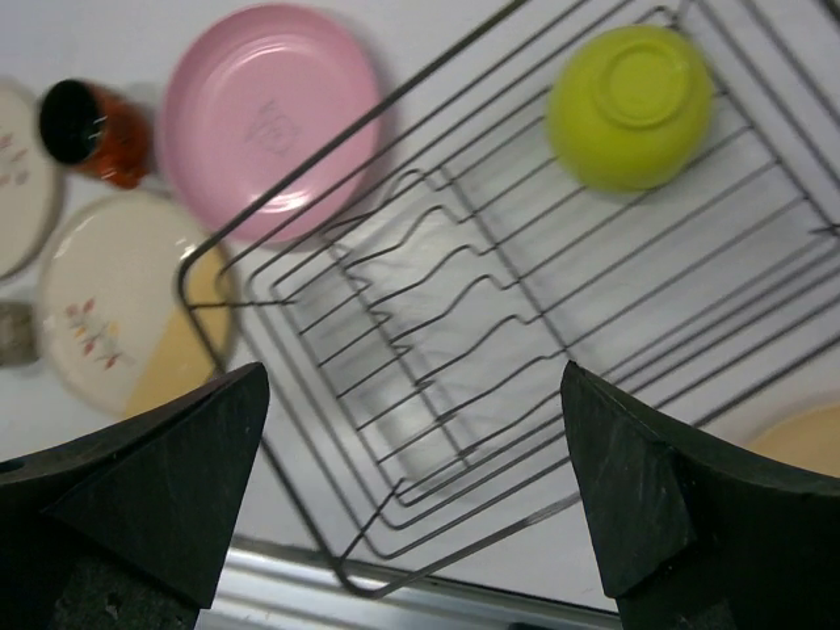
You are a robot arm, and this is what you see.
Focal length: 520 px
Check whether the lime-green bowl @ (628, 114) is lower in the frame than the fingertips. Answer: No.
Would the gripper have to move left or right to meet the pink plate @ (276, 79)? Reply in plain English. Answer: Confirmed: left.
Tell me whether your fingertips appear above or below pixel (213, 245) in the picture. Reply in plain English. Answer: The fingertips appear below pixel (213, 245) in the picture.
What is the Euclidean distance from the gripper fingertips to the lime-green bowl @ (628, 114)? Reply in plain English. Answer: 247 mm in a straight line.
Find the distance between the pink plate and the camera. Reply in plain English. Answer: Roughly 445 mm.
